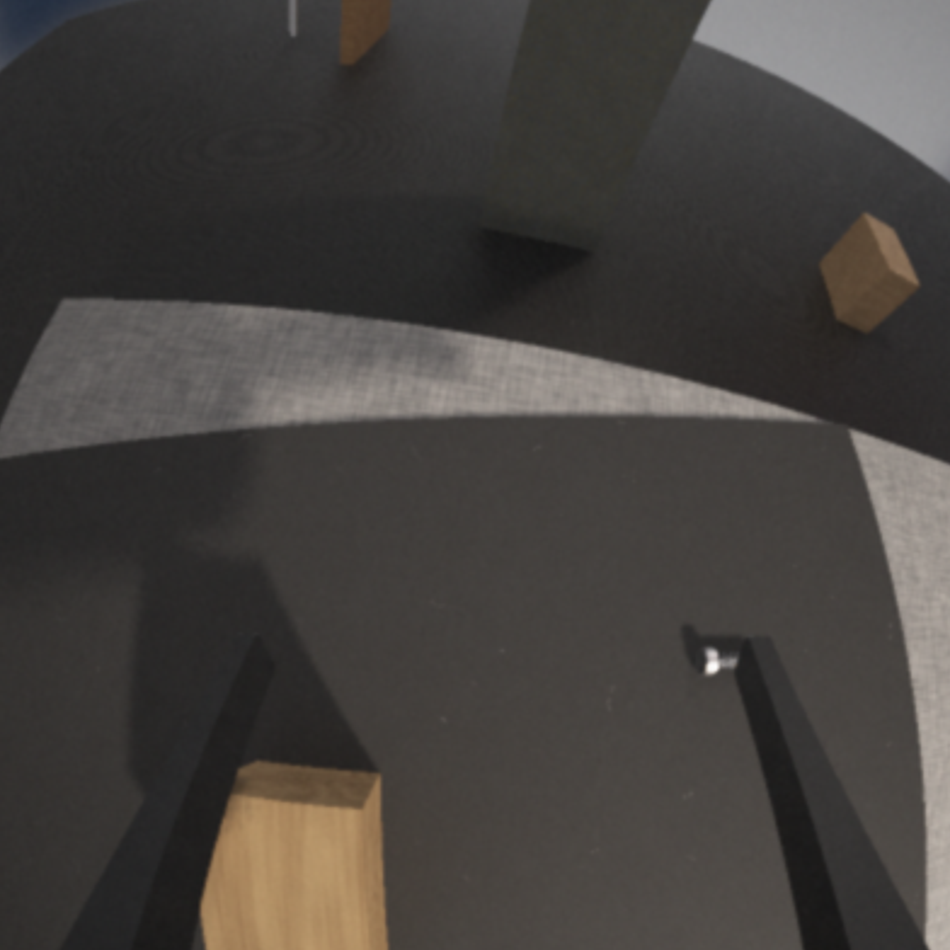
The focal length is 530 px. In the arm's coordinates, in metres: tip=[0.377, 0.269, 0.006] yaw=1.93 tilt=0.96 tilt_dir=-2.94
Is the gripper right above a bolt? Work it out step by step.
Bolt: pixel (711, 660)
Where the gripper would land if lowered vertically: (465, 673)
Offset right in the picture ≈ 0.093 m
Offset up in the picture ≈ 0.003 m
Picture right, in the arm's axes = (cos(yaw), sin(yaw)) = (cos(1.93), sin(1.93)) = (-0.352, 0.936)
Picture up, in the arm's axes = (-sin(yaw), cos(yaw)) = (-0.936, -0.352)
Move = offset right × picture right + offset up × picture up = 0.093 × (-0.352, 0.936) + 0.003 × (-0.936, -0.352) = (-0.036, 0.086) m
Goal = tip + move = (0.377, 0.269) + (-0.036, 0.086) = (0.341, 0.355) m
Distance to move = √((-0.036)² + 0.086²) = 0.093 m
Lined up (within 0.02 m)? 0.093 ≥ 0.02, so no
